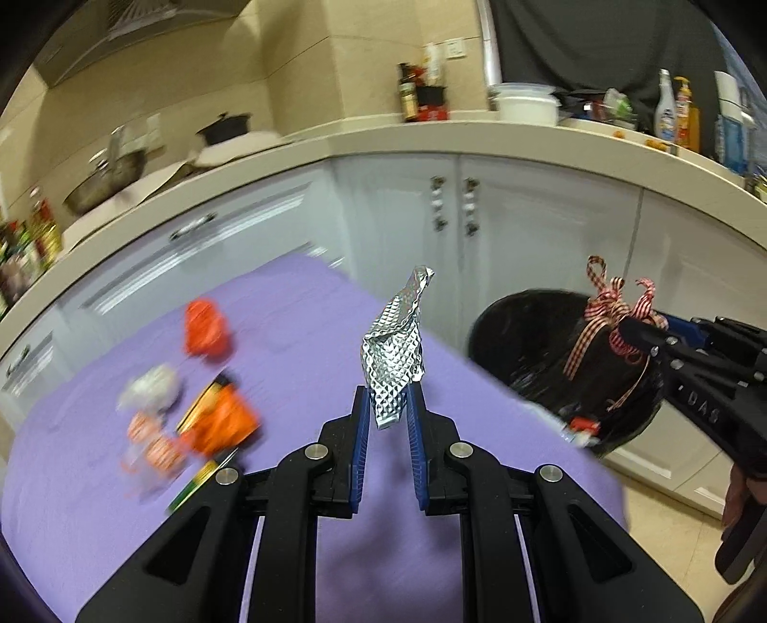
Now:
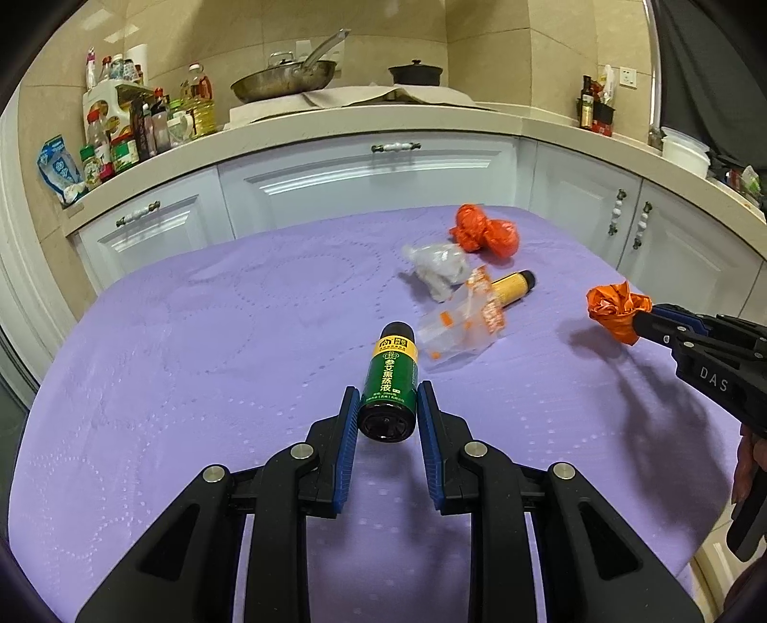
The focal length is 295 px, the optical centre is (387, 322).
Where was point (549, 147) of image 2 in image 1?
[361, 158]
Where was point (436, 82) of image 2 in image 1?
[244, 129]
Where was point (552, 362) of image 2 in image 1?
hidden
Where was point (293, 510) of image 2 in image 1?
on the gripper
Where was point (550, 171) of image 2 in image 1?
[366, 184]
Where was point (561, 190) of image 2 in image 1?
[381, 200]
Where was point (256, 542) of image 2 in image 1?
on the gripper
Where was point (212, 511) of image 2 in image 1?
on the gripper
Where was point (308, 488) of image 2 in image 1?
on the gripper
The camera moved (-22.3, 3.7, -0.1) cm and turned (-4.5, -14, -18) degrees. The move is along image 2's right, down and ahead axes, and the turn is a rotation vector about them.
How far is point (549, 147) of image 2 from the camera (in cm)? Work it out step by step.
In image 1: (361, 158)
Lens distortion: too large to triangulate
Depth by eye ~ 61.2 cm
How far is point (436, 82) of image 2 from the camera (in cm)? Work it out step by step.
In image 1: (244, 129)
Lens distortion: too large to triangulate
Depth by eye ~ 72.4 cm
